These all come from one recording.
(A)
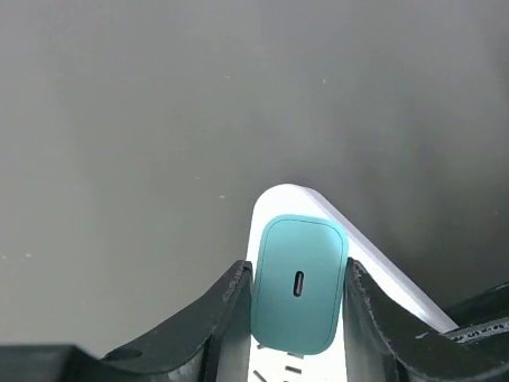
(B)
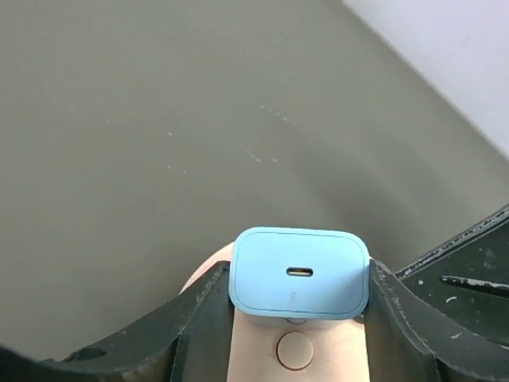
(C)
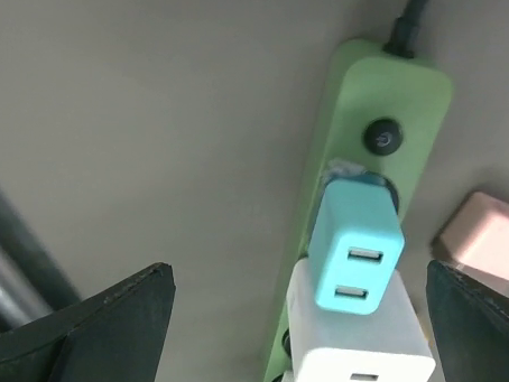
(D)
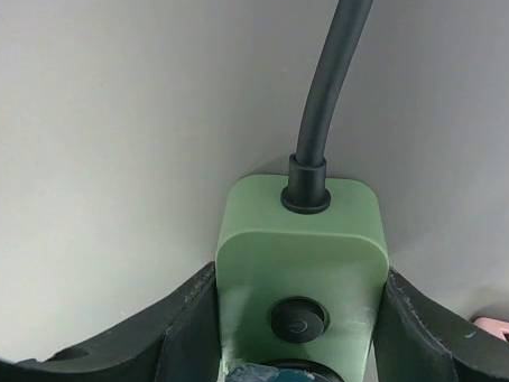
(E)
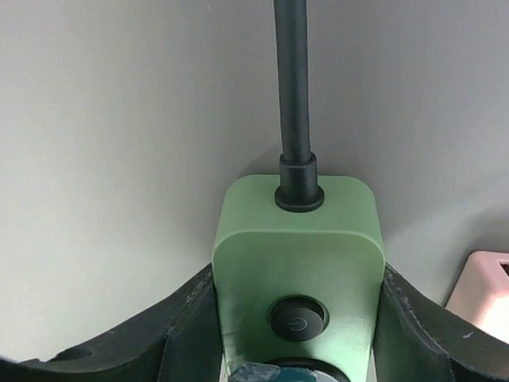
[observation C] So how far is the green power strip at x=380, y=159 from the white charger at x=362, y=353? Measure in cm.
7.9

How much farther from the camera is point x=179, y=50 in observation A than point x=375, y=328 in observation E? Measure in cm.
10.7

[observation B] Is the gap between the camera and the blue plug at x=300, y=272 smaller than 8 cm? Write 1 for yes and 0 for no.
0

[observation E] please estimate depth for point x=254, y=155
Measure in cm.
13.2

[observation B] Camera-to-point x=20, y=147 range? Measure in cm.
22.3

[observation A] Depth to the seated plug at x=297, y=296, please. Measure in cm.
13.0

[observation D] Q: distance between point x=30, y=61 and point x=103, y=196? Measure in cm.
4.2

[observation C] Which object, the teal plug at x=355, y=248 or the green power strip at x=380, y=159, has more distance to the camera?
green power strip

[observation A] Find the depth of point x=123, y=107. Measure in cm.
23.5

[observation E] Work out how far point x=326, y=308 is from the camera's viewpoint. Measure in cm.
12.0

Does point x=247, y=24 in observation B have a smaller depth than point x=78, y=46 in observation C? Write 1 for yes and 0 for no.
0

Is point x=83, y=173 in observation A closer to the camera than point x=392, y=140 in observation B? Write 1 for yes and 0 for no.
1

